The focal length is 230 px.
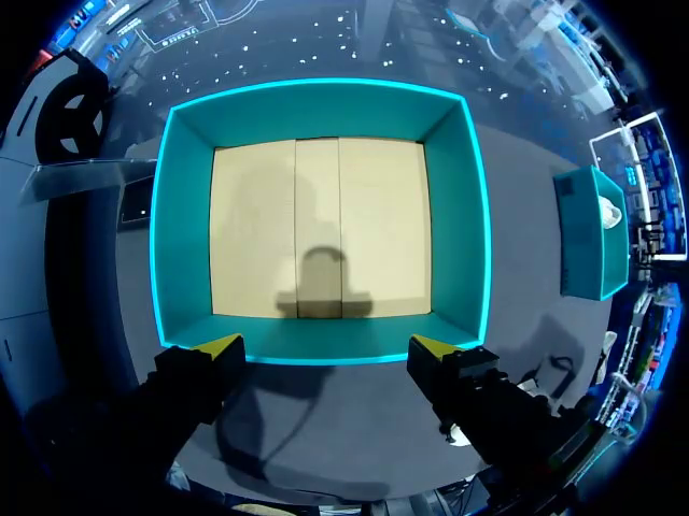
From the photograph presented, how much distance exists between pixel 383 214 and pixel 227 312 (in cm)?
28.8

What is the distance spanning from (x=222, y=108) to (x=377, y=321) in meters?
0.36

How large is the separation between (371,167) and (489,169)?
242mm

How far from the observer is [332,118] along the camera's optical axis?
0.27 meters

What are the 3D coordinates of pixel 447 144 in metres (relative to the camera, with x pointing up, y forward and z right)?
(0.155, 0.259, 0.152)

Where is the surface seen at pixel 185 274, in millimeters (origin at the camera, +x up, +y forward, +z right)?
(-23, 258, -203)

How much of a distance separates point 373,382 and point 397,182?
331 mm

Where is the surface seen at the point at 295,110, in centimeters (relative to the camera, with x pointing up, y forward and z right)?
(18.9, 24.6, -5.3)

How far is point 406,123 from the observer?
27.7 centimetres

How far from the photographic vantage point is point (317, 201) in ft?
1.08

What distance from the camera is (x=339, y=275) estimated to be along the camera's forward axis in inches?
13.10

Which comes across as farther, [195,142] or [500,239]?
[500,239]

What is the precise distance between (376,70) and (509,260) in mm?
454

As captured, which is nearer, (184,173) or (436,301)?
(184,173)

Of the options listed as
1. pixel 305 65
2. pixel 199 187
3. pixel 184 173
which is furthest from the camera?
pixel 305 65

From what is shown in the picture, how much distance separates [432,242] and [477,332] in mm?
167

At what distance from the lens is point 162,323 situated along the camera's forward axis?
197mm

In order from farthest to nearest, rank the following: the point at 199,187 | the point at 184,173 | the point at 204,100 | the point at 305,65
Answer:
the point at 305,65 > the point at 199,187 > the point at 184,173 > the point at 204,100

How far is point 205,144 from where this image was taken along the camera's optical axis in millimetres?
286

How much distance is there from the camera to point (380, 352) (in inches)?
8.31

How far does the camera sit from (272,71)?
323mm

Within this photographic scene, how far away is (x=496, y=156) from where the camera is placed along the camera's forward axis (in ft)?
1.13

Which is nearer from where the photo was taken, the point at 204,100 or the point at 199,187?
the point at 204,100
